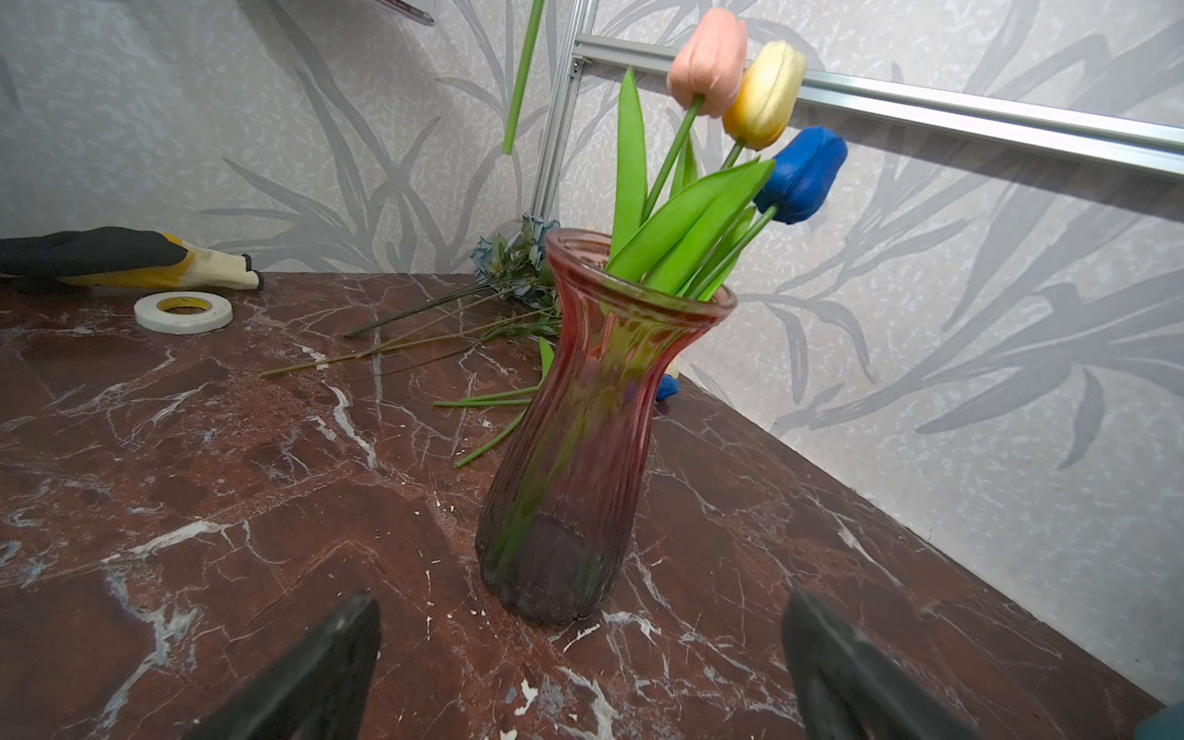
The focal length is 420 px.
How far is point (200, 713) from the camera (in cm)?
19.2
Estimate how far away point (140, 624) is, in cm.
21.2
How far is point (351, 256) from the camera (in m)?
0.696
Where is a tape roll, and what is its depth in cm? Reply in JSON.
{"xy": [182, 312], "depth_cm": 42.6}
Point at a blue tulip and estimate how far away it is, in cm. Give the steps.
Location: (811, 160)
Endpoints: (775, 161), (829, 188)
Size in the image = √((829 - 775)² + (188 - 161)²) = 60 px
Physical size ≈ 3.0 cm
Distance from the camera = focal length × physical size / size in the image = 420 × 3.0 / 60 = 21.0 cm
